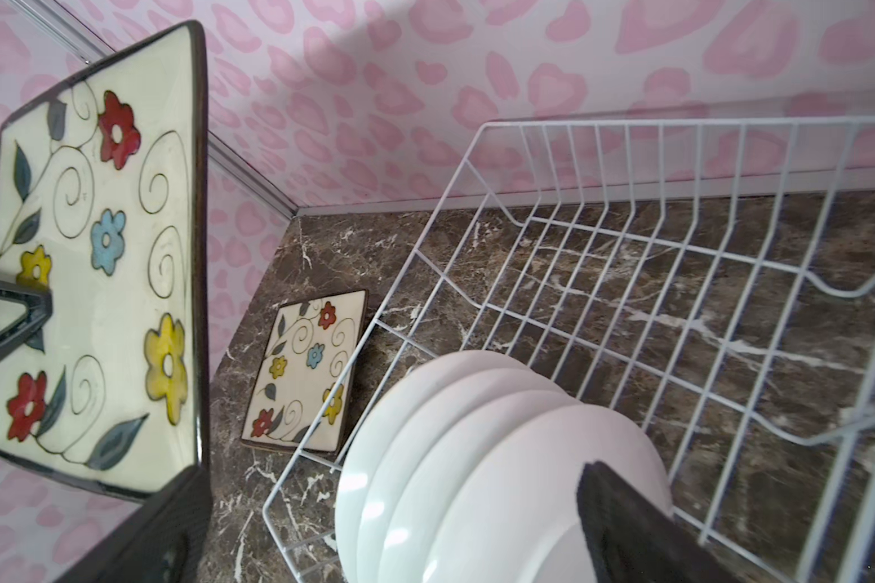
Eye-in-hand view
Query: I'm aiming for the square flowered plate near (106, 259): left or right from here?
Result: The answer is left.
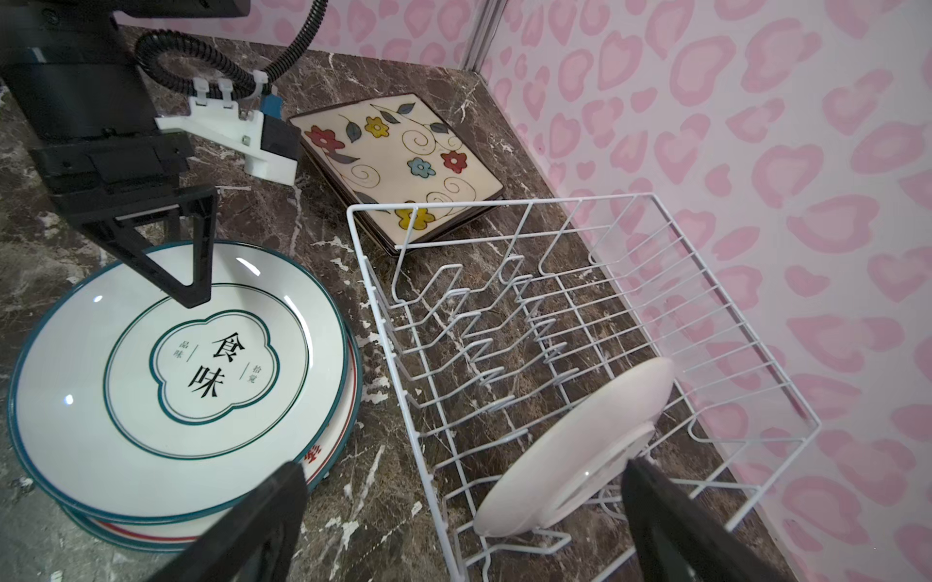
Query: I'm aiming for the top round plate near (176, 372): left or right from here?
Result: The answer is left.
